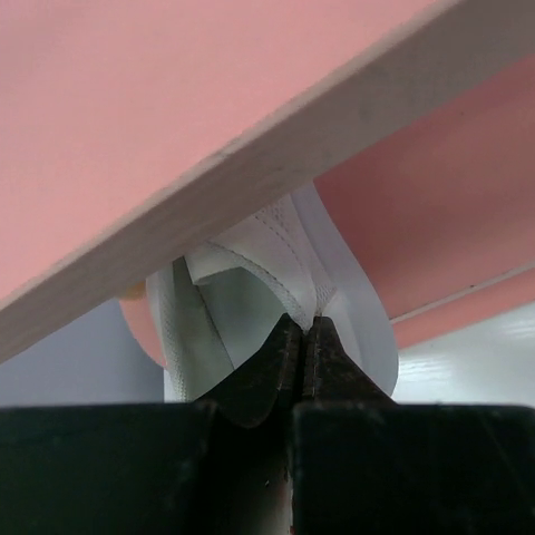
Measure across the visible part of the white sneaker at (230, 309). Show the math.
Real size ≈ 8.0 cm
Edges: (154, 323), (371, 286)
Size in the image = √((371 - 154)² + (323 - 286)²) = 220 px
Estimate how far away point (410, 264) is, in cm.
20.4
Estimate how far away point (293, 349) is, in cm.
10.7
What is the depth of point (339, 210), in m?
0.225
